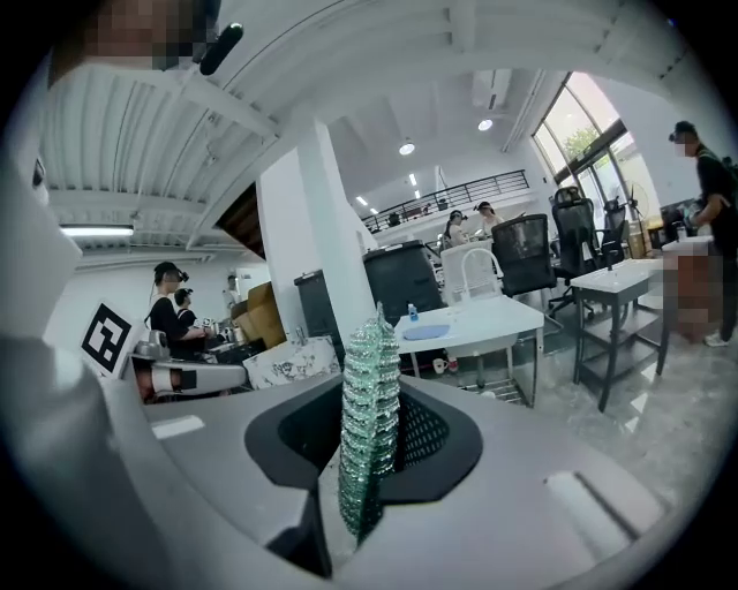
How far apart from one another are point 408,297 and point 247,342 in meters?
1.618

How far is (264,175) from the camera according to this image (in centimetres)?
168.2

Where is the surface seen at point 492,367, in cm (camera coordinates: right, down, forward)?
(89.8, 57.3, 105.8)

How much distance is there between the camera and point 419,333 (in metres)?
0.861

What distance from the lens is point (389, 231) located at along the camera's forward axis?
20.115 feet

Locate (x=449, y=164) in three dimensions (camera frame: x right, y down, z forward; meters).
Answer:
(2.805, -4.439, 5.108)

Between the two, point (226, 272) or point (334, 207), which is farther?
point (226, 272)

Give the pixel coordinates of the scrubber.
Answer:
(369, 416)

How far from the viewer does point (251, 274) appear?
3.935 m

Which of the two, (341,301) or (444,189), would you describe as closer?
(341,301)

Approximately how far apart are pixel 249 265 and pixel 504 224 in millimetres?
4994

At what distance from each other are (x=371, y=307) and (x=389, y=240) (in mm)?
5260

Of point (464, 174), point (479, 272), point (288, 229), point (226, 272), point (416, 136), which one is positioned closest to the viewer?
point (479, 272)

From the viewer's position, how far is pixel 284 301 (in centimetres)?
166.8

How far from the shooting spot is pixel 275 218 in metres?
1.742

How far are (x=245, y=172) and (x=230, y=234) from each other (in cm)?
143.9

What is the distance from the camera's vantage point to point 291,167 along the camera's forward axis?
2.023 metres

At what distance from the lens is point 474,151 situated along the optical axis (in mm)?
4635
